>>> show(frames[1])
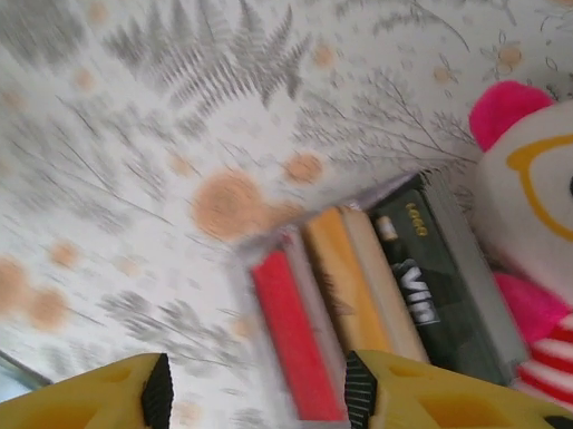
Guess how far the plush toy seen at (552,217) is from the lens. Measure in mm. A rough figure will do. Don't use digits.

one hundred eighty-three millimetres

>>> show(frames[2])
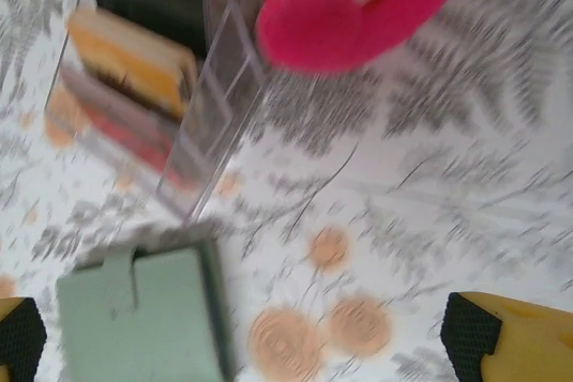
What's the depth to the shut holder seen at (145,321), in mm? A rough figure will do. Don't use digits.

two hundred twenty-seven millimetres

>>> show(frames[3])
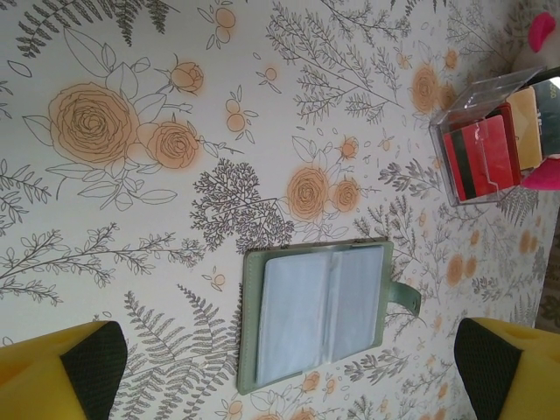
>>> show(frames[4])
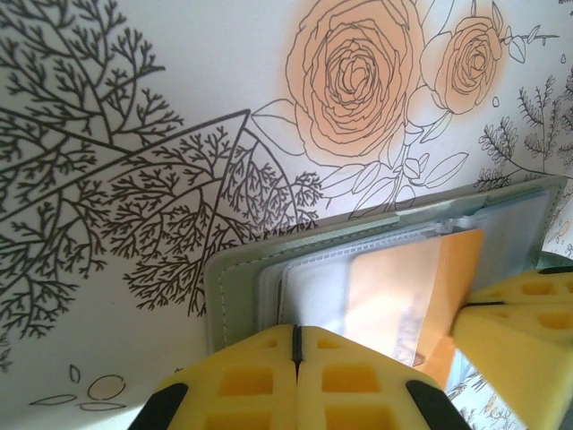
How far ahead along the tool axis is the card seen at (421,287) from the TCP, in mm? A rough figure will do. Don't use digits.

twenty-five millimetres

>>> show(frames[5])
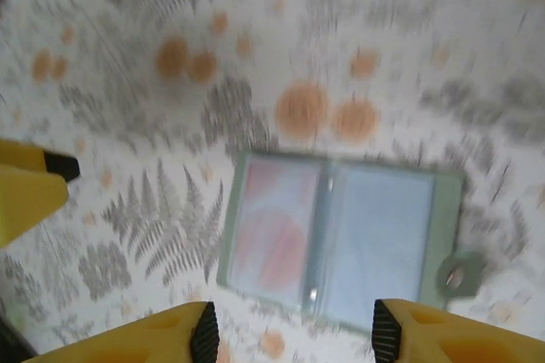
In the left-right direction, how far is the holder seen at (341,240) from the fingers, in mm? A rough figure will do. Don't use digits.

right: thirty-two millimetres

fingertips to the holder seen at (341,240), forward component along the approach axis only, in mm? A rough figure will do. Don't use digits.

one hundred thirty-nine millimetres

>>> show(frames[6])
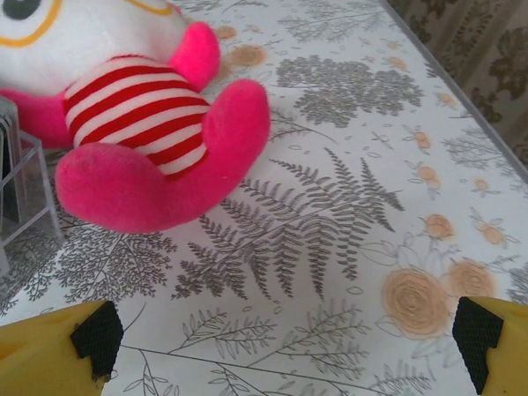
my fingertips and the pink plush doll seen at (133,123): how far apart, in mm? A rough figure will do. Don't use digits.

one hundred twenty-eight millimetres

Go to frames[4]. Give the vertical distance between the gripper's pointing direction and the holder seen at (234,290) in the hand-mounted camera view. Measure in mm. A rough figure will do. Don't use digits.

up: nineteen millimetres

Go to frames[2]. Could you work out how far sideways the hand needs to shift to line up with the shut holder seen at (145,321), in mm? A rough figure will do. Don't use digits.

left: fifty-two millimetres

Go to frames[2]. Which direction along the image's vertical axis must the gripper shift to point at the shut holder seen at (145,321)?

down

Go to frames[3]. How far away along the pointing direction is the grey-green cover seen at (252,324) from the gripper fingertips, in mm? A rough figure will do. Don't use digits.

one hundred eleven millimetres

